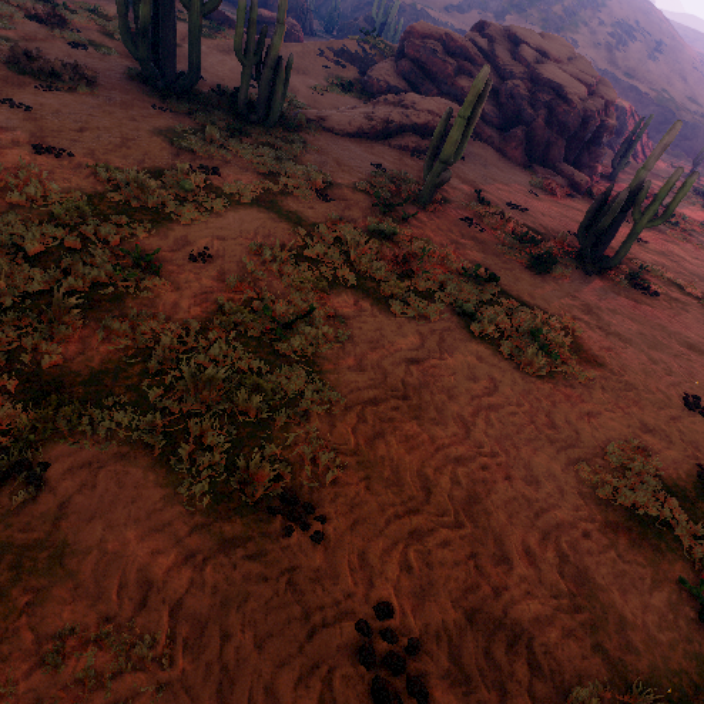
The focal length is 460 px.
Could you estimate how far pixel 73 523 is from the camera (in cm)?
388

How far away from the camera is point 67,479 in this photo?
415cm

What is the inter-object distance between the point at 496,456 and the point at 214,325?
14.0ft

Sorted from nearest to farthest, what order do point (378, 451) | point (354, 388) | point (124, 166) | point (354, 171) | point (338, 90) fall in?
1. point (378, 451)
2. point (354, 388)
3. point (124, 166)
4. point (354, 171)
5. point (338, 90)

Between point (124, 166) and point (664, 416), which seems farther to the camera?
point (124, 166)

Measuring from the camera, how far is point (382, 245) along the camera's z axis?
10166 millimetres

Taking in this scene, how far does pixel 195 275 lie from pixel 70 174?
332 cm

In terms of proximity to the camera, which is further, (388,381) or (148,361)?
(388,381)

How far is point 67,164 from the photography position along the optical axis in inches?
338

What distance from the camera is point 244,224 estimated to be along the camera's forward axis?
352 inches

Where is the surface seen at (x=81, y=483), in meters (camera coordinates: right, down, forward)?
(-2.51, 1.23, 4.18)

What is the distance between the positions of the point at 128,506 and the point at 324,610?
2006 mm

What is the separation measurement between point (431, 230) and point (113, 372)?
8.94 meters

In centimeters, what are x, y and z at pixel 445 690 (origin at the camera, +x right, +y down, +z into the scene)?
(78, 283, 368)

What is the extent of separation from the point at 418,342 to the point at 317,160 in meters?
8.17

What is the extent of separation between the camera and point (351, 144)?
628 inches

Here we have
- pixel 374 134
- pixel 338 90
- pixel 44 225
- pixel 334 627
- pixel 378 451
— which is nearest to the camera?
pixel 334 627

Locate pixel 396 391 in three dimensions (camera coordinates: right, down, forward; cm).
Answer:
(64, 58, 655)

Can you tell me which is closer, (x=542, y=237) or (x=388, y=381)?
(x=388, y=381)

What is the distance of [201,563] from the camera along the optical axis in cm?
391

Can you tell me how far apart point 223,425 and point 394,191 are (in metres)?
10.2

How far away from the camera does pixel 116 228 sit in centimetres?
748

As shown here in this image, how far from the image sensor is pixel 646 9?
7082 cm
